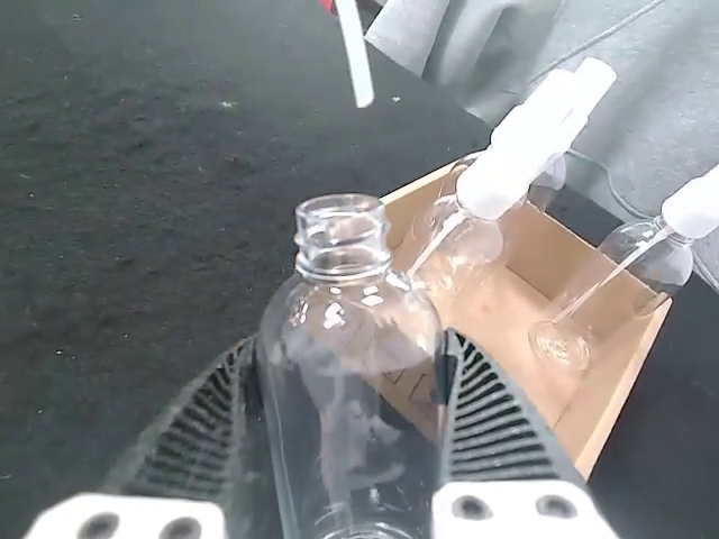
Measured from the camera, the open bottle @ (349,372) is 10.6 centimetres away.
Measured from the camera, pixel (584,423) is 22.0 centimetres away.
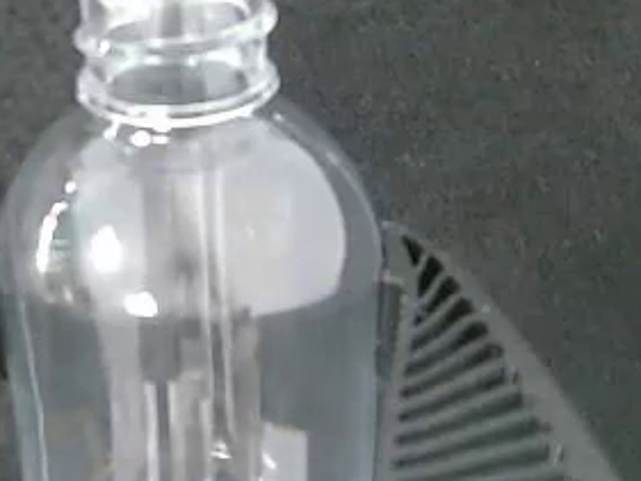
Measured from the camera, pixel (630,363) is 20.8 centimetres away.
Measured from the camera, pixel (516,235) is 21.1 centimetres away.
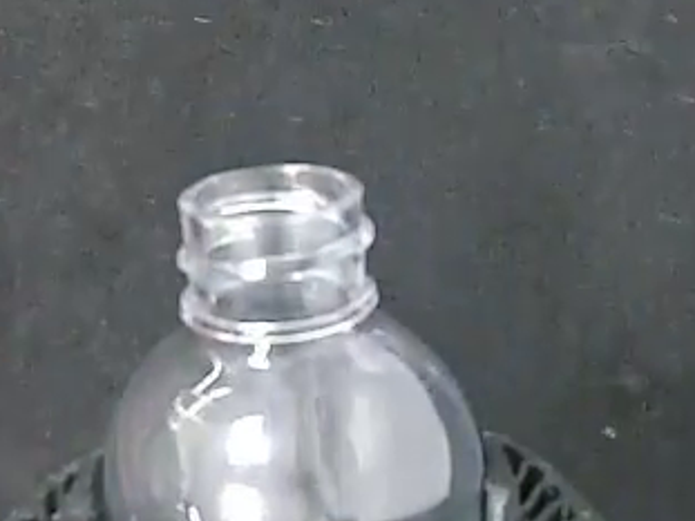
Measured from the camera, pixel (477,133) is 19.7 centimetres away.
Measured from the camera, pixel (27,186) is 18.5 centimetres away.
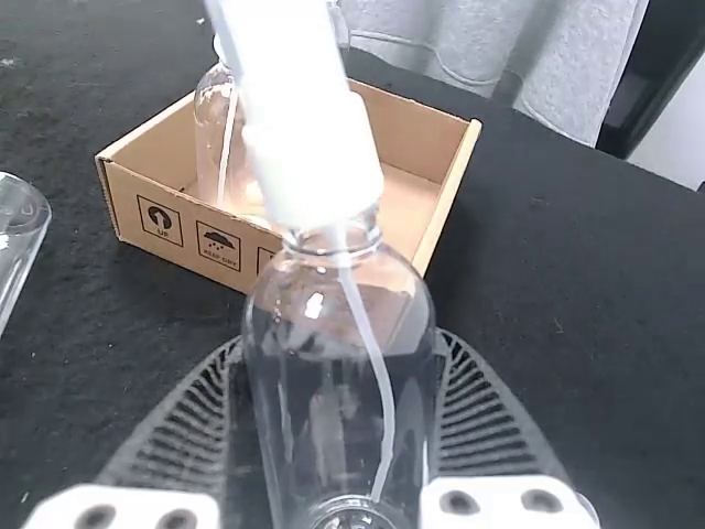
Measured from the camera, pixel (658,46) is 124.1 centimetres away.
Measured from the camera, pixel (173,381) is 21.1 centimetres away.
